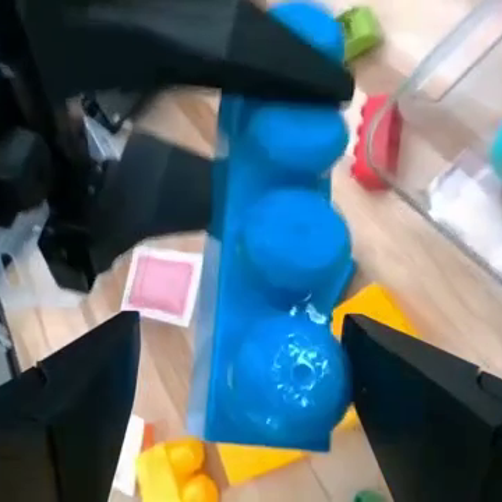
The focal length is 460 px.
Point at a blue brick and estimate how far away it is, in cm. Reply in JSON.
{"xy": [272, 382], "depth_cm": 9.3}
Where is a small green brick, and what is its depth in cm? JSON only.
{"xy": [371, 41], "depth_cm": 37.3}
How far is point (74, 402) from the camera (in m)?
0.066
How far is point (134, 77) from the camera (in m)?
0.111
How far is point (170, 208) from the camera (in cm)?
16.8
